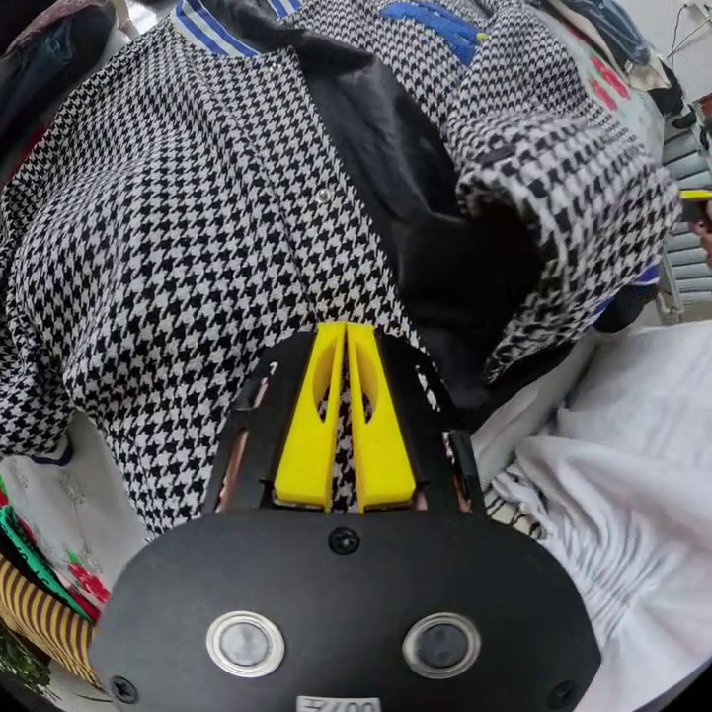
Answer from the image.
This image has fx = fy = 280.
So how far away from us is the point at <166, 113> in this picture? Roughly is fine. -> ~5 in
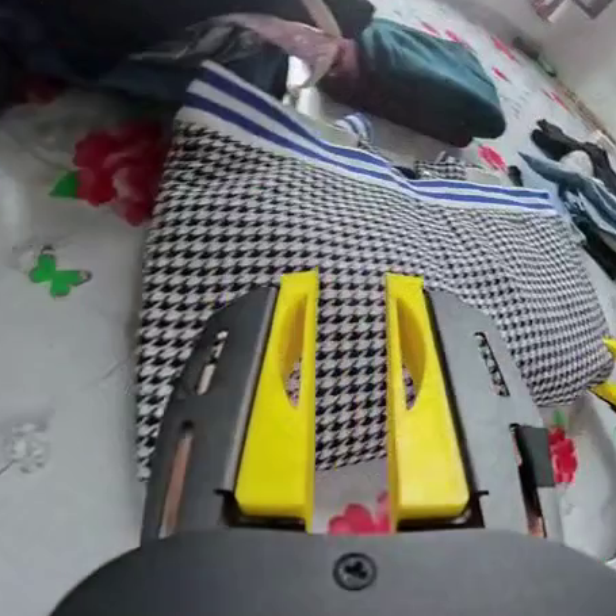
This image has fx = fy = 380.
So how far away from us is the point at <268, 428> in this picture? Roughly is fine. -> ~3 in
